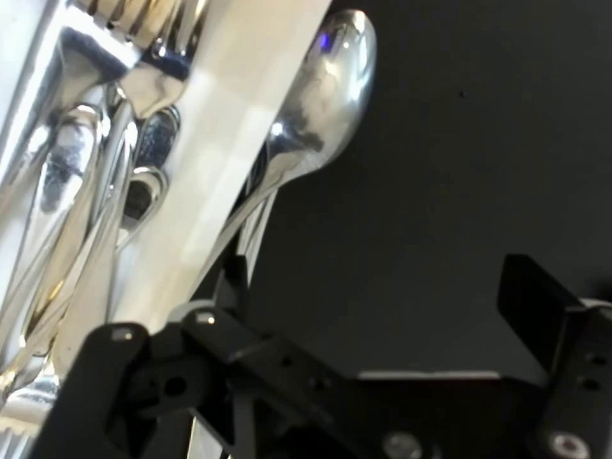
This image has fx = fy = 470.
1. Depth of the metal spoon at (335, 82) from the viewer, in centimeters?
Its depth is about 18.3 cm.
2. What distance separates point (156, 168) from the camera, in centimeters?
Roughly 17.1 cm from the viewpoint.
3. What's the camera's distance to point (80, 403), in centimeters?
The depth is 8.6 cm.
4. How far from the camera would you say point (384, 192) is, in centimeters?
It's about 22.0 cm away.
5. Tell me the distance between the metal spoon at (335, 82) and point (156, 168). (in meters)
Best guess: 0.076 m.
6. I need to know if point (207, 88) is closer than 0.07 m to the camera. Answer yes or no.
no
